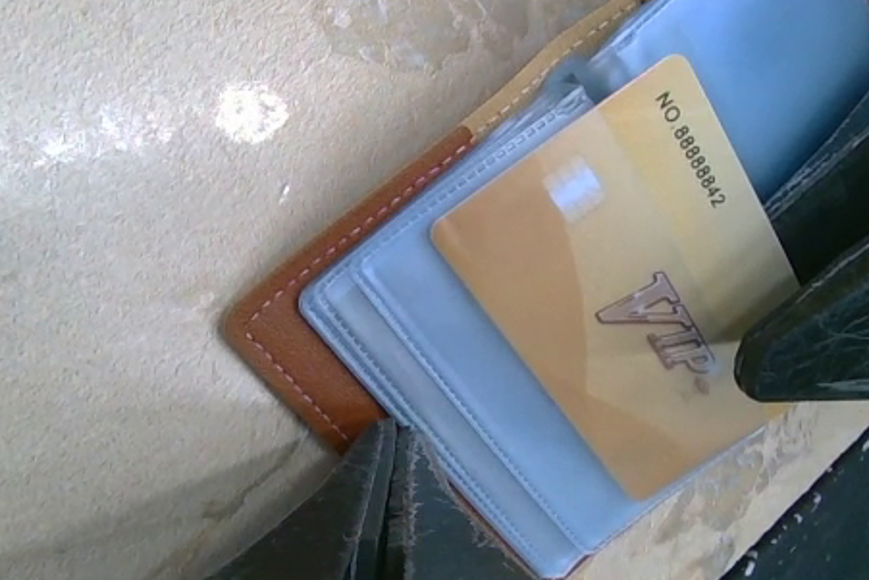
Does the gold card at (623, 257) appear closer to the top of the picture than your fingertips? yes
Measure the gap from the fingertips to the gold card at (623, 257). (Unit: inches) 2.2
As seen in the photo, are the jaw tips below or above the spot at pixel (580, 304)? below
